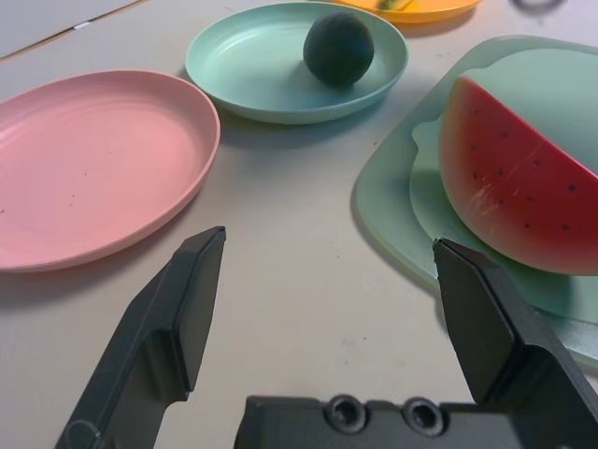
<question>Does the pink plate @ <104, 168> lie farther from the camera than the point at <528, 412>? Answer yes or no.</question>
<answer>yes</answer>
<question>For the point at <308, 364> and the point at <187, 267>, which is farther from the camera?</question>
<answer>point at <308, 364></answer>
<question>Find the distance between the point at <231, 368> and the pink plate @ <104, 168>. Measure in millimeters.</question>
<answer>172</answer>
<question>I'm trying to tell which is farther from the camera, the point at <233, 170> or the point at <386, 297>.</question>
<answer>point at <233, 170></answer>
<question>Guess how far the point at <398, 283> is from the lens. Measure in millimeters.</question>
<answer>197</answer>
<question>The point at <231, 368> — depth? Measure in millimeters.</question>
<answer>176</answer>
